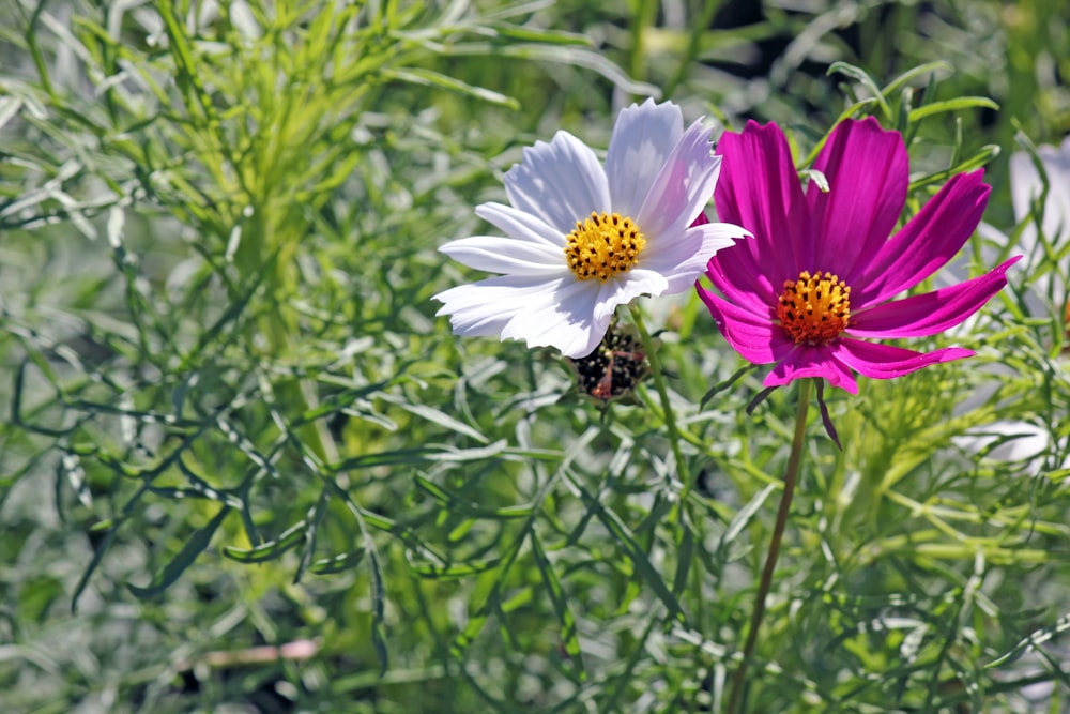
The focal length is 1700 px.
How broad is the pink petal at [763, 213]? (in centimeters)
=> 1.8 centimetres
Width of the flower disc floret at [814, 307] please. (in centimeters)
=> 1.6 centimetres
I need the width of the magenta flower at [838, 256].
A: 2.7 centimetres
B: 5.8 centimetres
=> B
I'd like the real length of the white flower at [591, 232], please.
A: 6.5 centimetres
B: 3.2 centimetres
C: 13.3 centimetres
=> A
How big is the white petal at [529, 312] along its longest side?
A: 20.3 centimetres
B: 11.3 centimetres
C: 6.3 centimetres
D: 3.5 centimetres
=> D
